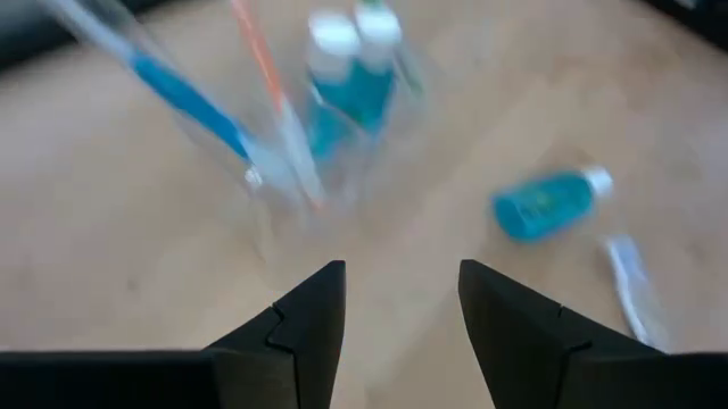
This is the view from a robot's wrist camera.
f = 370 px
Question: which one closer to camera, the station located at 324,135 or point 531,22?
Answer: The closer one is the station located at 324,135.

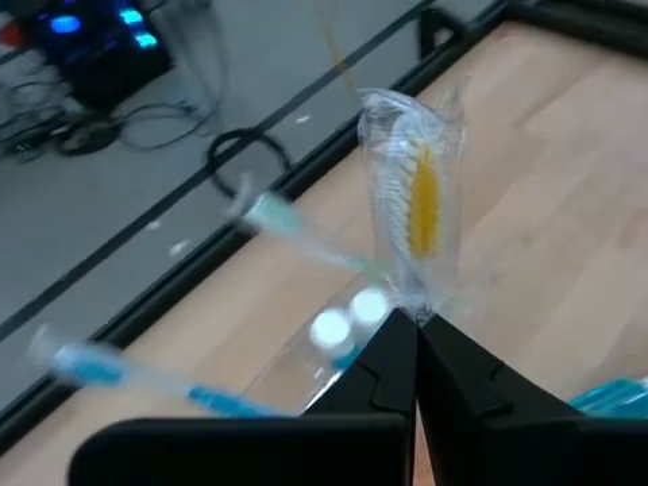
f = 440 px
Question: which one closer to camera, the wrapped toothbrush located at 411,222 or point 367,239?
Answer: The closer one is the wrapped toothbrush located at 411,222.

